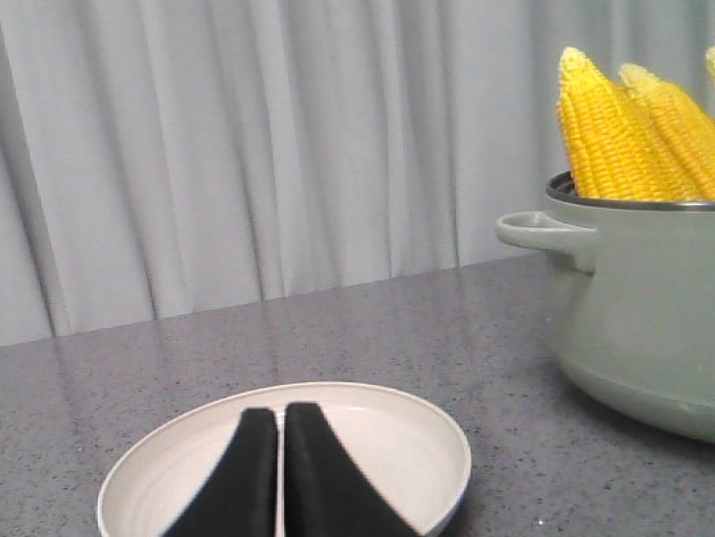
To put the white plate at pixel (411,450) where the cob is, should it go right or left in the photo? right
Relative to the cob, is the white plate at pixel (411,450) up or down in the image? down
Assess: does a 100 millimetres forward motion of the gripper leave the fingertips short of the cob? yes
